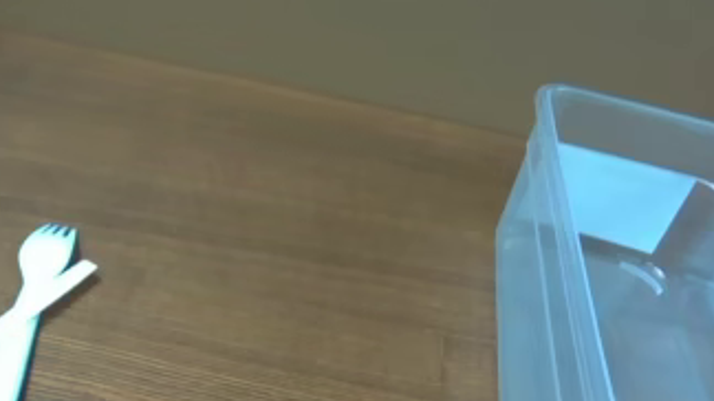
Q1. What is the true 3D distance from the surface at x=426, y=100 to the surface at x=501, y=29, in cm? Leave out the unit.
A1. 7.9

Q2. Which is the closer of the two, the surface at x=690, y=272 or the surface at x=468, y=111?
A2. surface at x=690, y=272

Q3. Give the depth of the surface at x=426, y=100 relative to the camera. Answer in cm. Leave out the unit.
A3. 62.9

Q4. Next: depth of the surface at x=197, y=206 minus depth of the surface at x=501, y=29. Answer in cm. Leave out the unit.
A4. -16.3

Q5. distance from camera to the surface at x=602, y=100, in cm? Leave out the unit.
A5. 45.1

